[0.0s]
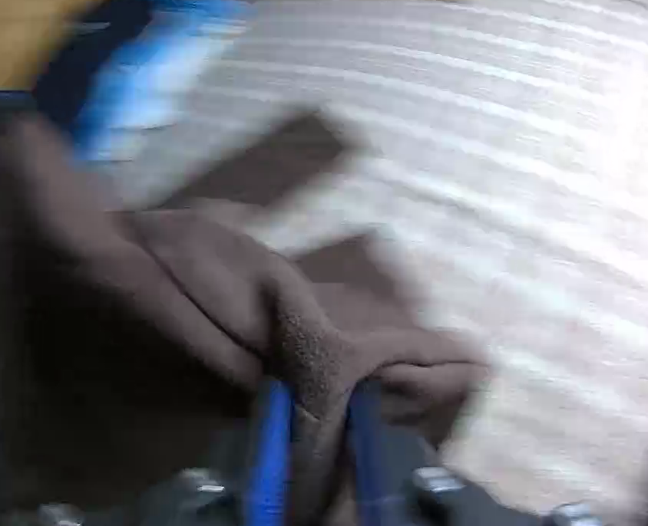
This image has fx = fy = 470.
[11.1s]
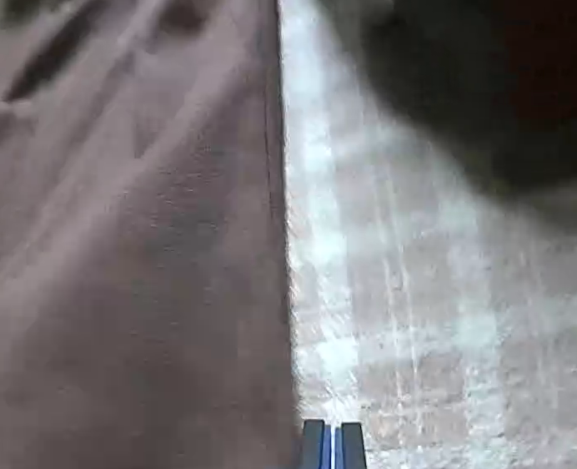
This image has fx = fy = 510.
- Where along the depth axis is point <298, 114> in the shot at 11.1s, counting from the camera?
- 23.7 cm.
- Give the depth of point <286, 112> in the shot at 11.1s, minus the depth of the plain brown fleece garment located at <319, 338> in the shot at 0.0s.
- 12.7 cm.
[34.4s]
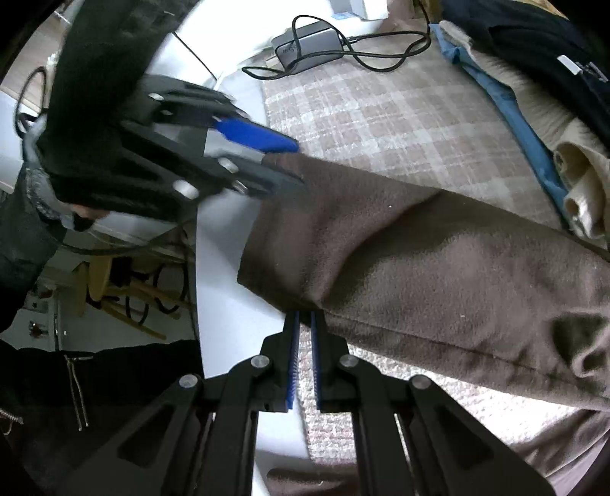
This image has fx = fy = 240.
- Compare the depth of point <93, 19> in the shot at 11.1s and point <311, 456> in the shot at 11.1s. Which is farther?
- Point <93, 19> in the shot at 11.1s.
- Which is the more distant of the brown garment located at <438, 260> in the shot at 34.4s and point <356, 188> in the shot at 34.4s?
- Point <356, 188> in the shot at 34.4s.
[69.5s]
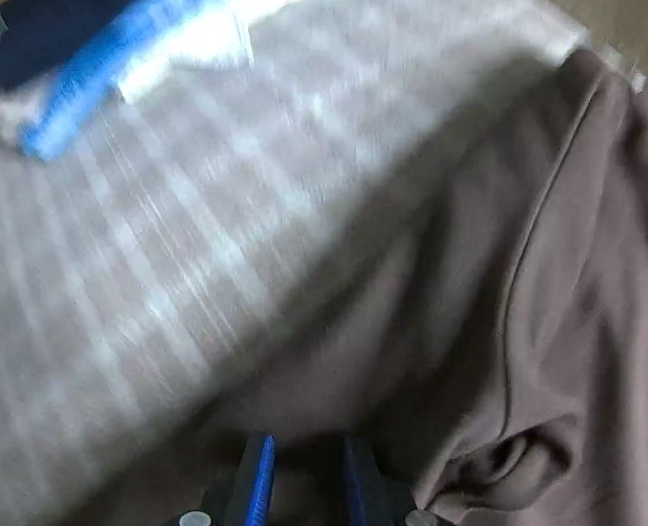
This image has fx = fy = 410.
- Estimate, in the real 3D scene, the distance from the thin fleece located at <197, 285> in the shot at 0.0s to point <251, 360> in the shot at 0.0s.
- 2.5 cm.
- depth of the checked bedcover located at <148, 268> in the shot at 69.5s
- 18.5 cm.
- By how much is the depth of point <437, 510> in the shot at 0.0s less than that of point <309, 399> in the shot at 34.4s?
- 6.7 cm.
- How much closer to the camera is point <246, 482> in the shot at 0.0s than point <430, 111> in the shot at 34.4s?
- 6.2 cm.
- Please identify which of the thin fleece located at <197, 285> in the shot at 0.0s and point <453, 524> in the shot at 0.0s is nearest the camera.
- Point <453, 524> in the shot at 0.0s.
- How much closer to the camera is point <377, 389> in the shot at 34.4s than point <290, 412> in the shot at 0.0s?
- 4.2 cm.
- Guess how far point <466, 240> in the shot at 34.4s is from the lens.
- 11.6 cm.
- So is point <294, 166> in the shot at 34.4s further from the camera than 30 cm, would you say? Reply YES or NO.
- NO.
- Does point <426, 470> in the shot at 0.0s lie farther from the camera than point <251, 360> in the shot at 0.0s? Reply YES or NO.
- NO.
